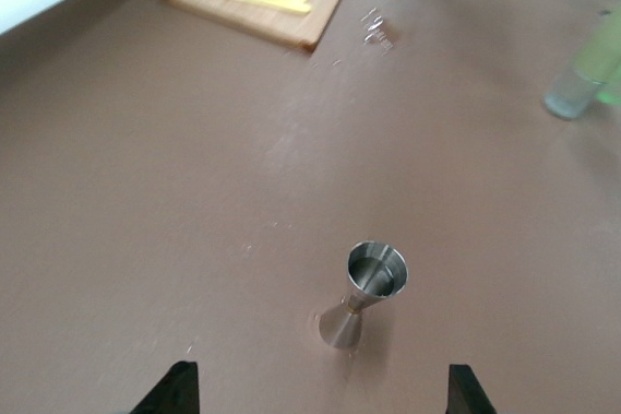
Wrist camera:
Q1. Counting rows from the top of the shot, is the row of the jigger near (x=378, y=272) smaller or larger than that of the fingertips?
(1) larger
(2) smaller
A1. (2) smaller

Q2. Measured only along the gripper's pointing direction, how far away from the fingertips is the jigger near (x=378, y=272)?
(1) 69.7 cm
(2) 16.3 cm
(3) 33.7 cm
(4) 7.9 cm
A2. (2) 16.3 cm

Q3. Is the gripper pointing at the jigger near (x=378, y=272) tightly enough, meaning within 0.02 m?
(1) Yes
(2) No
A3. (2) No

